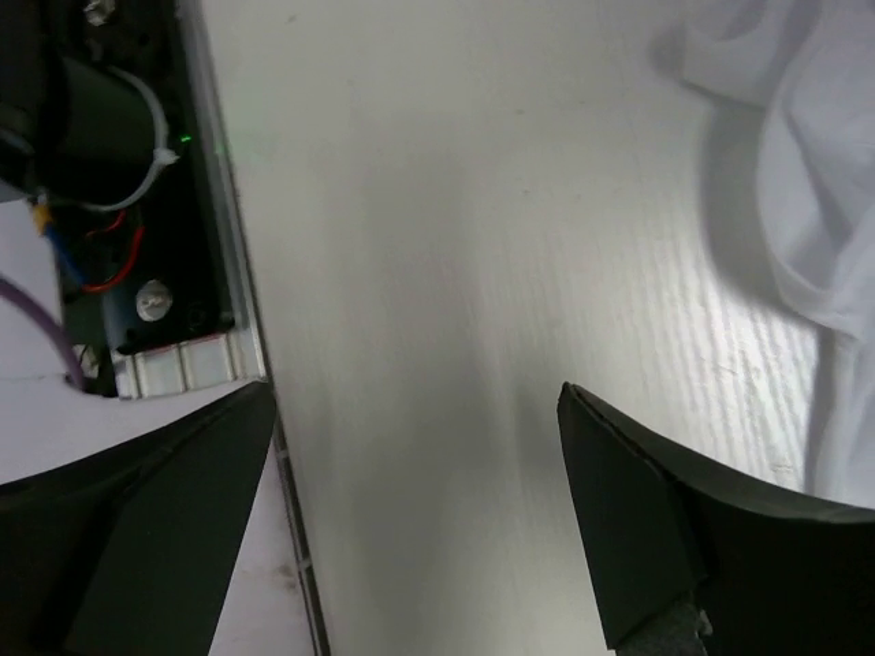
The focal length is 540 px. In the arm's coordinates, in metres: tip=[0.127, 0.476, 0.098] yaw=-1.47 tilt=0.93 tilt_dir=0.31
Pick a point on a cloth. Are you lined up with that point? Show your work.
Cloth: pixel (795, 58)
Spot straight below the gripper: (474, 378)
Gap right in the image ≈ 0.118 m
Gap up in the image ≈ 0.120 m
Image right, in the arm's axes = (cos(yaw), sin(yaw)) = (cos(-1.47), sin(-1.47)) = (0.101, -0.995)
Image up, in the arm's axes = (-sin(yaw), cos(yaw)) = (0.995, 0.101)
Move = gap right × image right + gap up × image up = 0.118 × (0.101, -0.995) + 0.120 × (0.995, 0.101) = (0.131, -0.105) m
New position = tip + move = (0.127, 0.476) + (0.131, -0.105) = (0.258, 0.371) m
Length of the move = √(0.131² + (-0.105)²) = 0.168 m
Lined up (within 0.02 m)? 0.168 ≥ 0.02, so no
